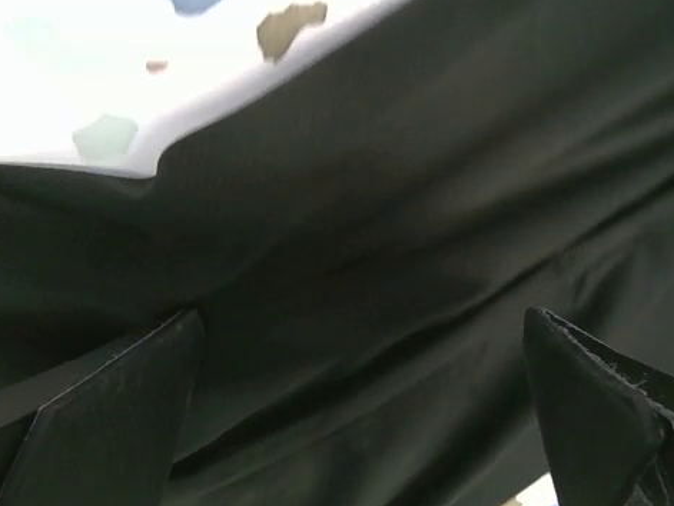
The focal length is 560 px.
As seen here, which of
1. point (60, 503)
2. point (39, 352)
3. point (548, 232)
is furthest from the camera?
point (548, 232)

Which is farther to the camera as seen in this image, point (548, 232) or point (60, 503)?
point (548, 232)

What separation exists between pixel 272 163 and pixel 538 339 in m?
0.077

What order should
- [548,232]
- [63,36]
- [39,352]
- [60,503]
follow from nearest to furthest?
[60,503], [63,36], [39,352], [548,232]

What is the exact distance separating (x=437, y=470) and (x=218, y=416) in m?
0.083

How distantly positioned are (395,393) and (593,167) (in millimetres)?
94

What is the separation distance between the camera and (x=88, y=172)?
13.4 centimetres

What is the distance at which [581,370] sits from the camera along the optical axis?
0.337ft

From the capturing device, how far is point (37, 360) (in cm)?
14.4

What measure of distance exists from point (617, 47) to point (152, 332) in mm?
146

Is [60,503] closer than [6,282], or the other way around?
[60,503]

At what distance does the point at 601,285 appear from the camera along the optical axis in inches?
7.33

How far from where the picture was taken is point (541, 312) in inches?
5.30

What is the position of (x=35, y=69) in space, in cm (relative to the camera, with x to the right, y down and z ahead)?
(-6.4, -3.9, 12.3)

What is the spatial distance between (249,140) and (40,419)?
0.074 m

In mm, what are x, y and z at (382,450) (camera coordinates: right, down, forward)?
(15, 65, 184)

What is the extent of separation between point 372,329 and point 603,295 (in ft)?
0.280

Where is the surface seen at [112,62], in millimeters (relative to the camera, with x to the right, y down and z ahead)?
(-50, -42, 126)

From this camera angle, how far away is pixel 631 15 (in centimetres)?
15.0

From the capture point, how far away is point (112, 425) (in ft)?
0.347

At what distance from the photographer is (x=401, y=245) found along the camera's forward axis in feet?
0.525

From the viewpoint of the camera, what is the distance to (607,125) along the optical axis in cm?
16.0

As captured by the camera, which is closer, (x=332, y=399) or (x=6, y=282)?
(x=6, y=282)
